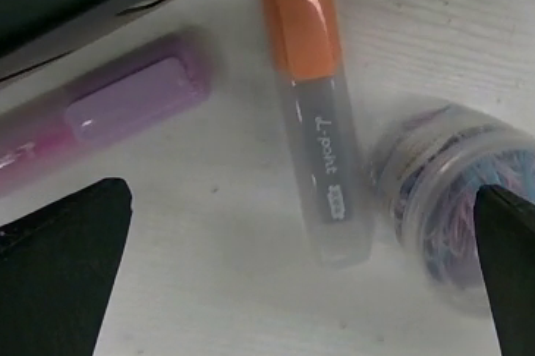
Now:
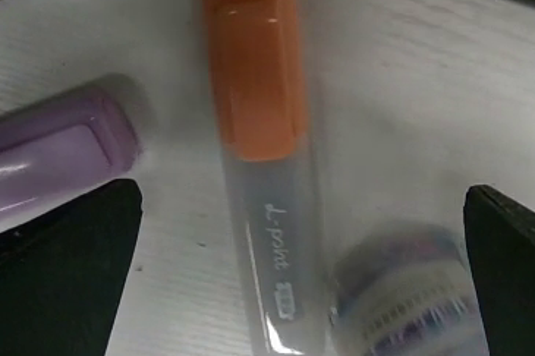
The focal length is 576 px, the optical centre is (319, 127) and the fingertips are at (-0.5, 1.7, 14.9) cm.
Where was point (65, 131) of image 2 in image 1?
[158, 63]
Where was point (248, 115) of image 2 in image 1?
[297, 41]
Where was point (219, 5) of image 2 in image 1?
out of view
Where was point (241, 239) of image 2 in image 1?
[296, 152]
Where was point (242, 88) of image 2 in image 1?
[291, 22]
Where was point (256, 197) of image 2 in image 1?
[308, 110]
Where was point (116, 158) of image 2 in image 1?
[199, 82]
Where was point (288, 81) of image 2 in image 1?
[326, 13]
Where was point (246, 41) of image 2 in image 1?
out of view
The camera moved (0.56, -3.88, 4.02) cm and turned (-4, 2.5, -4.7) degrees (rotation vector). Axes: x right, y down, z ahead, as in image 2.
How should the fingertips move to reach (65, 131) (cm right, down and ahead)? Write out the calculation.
In image 1: (158, 63)
Lens distortion: small
Corrected for the turn = (158, 63) rotated by (4, -2.5, 4.7) degrees = (136, 6)
Parallax in y = 6 - 131 = -125 px
Pixels from centre = 6 - 127 = -121 px
Depth = (focal length × move down - pixels from centre × move ahead) / parallax = (576 × (-3.88) - (-121) × 4.02) / (-125) = (-2234.88 - (-486.42)) / (-125) = -1748.46 / (-125) = 14.0 cm
Right of the camera = (x - centre x) × depth / focal length = (65 - 319) × 14.0 / 576 = -6.2 cm
Down from the camera = (y - centre y) × depth / focal length = (131 - 127) × 14.0 / 576 = 0.1 cm
From the fingertips = (right, down, depth) - fingertips = (-6.2, 0.1, 14.0) - (-0.5, 1.7, 14.9) = (-5.7, -1.6, -0.9) cm
Between the fingers? no
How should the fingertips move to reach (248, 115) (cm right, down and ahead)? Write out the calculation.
In image 1: (297, 41)
Lens distortion: small
Corrected for the turn = (297, 41) rotated by (4, -2.5, 4.7) degrees = (280, -3)
Parallax in y = -3 - 115 = -118 px
Pixels from centre = -3 - 127 = -130 px
Depth = (focal length × move down - pixels from centre × move ahead) / parallax = (576 × (-3.88) - (-130) × 4.02) / (-118) = (-2234.88 - (-522.6)) / (-118) = -1712.28 / (-118) = 14.5 cm
Right of the camera = (x - centre x) × depth / focal length = (248 - 319) × 14.5 / 576 = -1.8 cm
Down from the camera = (y - centre y) × depth / focal length = (115 - 127) × 14.5 / 576 = -0.3 cm
From the fingertips = (right, down, depth) - fingertips = (-1.8, -0.3, 14.5) - (-0.5, 1.7, 14.9) = (-1.3, -2.0, -0.4) cm
Between the fingers? maybe
